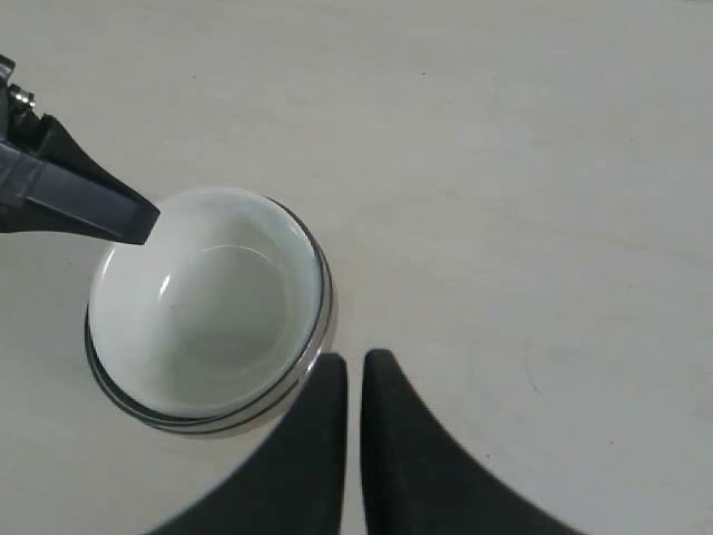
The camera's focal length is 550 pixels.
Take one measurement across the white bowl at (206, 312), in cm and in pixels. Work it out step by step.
Physical size: about 13.0 cm
Opposite edges: (120, 390), (300, 223)
Size in pixels = sqrt((300 - 120)^2 + (390 - 223)^2) = 246 px
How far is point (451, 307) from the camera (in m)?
0.366
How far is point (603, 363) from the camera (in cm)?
33.3
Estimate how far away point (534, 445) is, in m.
0.318
